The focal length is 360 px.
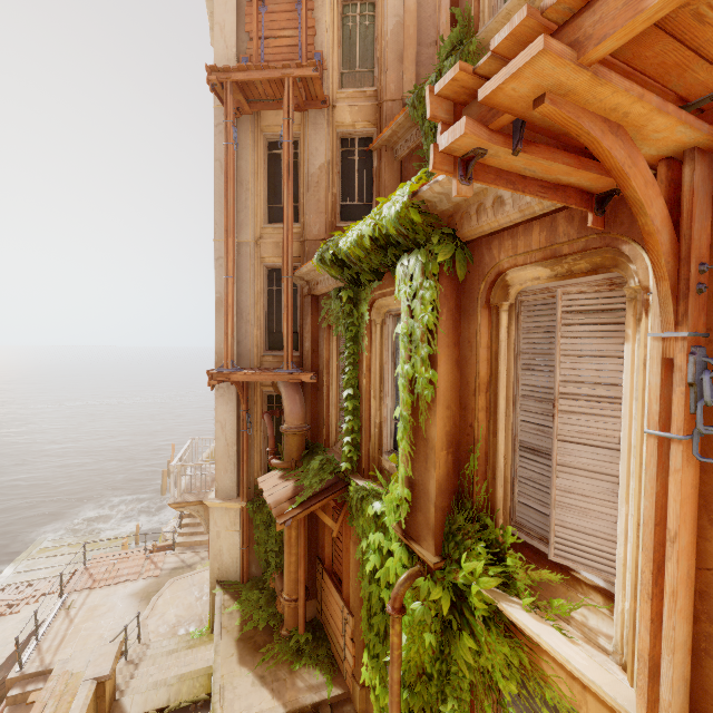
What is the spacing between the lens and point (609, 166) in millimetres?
2010

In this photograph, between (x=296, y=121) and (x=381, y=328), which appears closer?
(x=381, y=328)

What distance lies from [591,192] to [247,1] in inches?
500

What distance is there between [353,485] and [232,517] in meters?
5.90

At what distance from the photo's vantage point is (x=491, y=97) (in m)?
1.76

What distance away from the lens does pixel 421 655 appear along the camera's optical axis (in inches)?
184

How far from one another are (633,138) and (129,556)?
20.3 m

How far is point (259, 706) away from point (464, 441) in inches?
283

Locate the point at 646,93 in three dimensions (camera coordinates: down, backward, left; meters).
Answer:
(-1.32, -1.78, -1.45)

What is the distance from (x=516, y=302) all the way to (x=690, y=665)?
3.15 metres

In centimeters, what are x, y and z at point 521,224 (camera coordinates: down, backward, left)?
(-134, -361, -167)

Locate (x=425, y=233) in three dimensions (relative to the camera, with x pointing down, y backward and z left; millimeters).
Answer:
(-1453, -4207, -809)

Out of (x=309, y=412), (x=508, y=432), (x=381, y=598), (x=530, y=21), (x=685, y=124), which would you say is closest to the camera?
(x=530, y=21)

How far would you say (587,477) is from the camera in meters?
3.19

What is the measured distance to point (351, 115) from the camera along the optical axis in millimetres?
10320

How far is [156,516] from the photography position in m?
33.8

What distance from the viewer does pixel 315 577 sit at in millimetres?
9383

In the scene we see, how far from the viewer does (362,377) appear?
697 cm

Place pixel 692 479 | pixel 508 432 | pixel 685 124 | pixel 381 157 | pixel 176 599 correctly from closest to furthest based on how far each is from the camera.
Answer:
1. pixel 685 124
2. pixel 692 479
3. pixel 508 432
4. pixel 381 157
5. pixel 176 599

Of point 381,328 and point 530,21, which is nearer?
point 530,21

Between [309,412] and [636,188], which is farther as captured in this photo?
[309,412]

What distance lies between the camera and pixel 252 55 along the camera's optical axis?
405 inches

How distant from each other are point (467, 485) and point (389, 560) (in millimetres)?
2012
